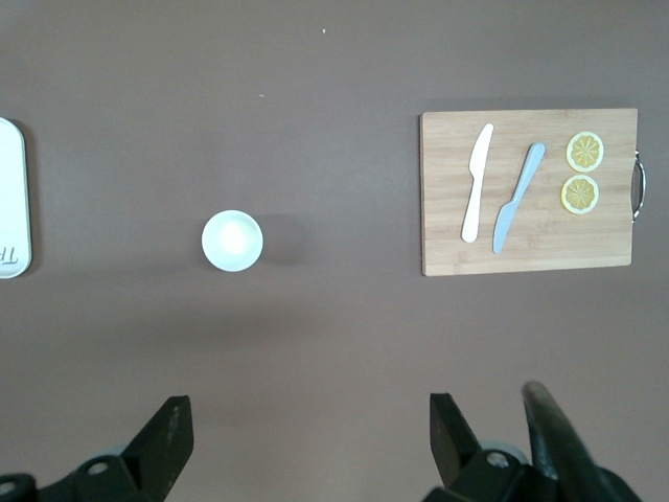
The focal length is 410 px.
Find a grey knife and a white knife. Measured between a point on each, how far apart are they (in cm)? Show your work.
Grey knife: at (535, 154), depth ≈ 59.1 cm
White knife: at (479, 154), depth ≈ 58.6 cm
Offset in the image plane ≈ 8.5 cm
Depth offset = 59.1 − 58.6 = 0.5 cm
Straight-line distance = √(offset in the image plane² + depth offset²) = √(8.5² + 0.5²) = 8.5 cm
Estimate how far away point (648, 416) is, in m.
0.67
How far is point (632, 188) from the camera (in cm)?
62.3
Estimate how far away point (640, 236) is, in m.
0.64
